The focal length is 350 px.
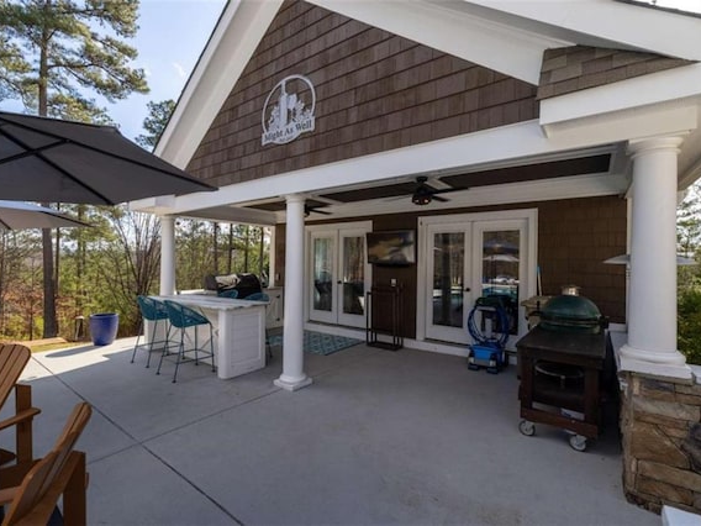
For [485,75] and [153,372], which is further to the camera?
[153,372]

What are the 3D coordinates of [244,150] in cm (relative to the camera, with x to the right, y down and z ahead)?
(-149, -160, 506)

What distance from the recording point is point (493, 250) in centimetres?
570

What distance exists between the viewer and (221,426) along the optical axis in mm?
3401

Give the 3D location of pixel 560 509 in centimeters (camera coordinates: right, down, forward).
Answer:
(136, 159, 226)

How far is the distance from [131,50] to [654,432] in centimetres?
1193

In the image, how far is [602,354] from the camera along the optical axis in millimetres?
2772

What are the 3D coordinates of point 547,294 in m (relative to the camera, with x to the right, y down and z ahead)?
(2.91, 0.46, 5.15)

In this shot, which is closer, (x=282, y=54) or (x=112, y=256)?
(x=282, y=54)

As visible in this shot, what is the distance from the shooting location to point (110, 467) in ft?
9.06

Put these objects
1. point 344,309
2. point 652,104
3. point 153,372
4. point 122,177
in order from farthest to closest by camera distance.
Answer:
1. point 344,309
2. point 153,372
3. point 122,177
4. point 652,104

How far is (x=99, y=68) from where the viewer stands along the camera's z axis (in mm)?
8815

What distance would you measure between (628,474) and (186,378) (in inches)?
188

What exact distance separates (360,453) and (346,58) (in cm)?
399

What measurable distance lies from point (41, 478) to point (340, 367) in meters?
4.07

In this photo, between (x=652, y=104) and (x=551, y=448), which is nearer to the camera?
(x=652, y=104)

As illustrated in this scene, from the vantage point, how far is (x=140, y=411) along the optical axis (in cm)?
376

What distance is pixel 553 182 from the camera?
15.0ft

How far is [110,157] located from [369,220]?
5.25 metres

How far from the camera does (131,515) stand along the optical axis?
7.34 feet

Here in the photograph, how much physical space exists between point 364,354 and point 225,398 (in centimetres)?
247

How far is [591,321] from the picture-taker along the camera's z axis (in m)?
3.41

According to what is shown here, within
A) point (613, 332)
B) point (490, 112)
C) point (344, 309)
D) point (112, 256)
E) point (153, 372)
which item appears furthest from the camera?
point (112, 256)
